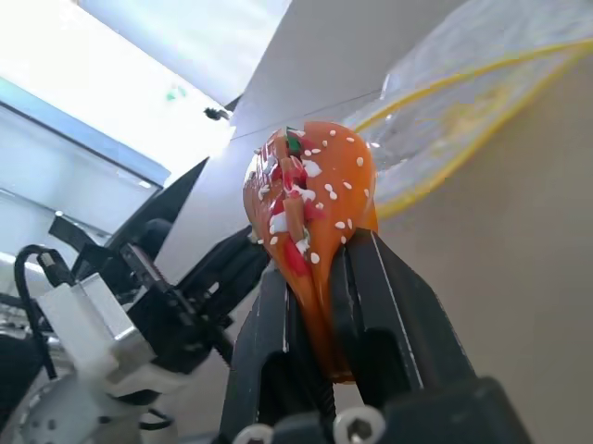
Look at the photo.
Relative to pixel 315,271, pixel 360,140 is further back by 2.4 cm.
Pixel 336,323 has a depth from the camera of 6.2 cm.
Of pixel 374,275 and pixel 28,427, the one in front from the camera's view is pixel 374,275.
